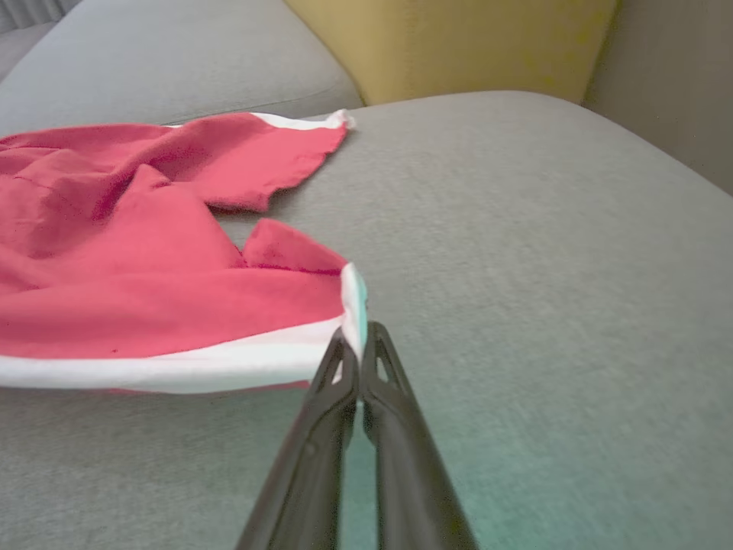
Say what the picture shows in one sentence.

A gripper grasps the edge of a red and white cloth spread on a grey upholstered seat.

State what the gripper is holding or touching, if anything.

The gripper is pinching the white-trimmed corner of a piece of cloth.

Check whether the distance from the camera to the spot located at column 95, row 291 is below 38 centimeters. Answer yes or no.

yes

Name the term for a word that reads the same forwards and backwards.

A palindrome

The spot located at column 95, row 291 to pixel column 713, row 131, how far? A rough figure will do.

62 centimeters

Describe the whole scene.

A rumpled red cloth with white trim lies on a grey upholstered surface, with one corner between the dark jaws of a gripper. Behind it are a light grey cushion and a yellow padded surface.

Estimate the camera's range to pixel column 210, row 474. A rough figure will do.

13 centimeters

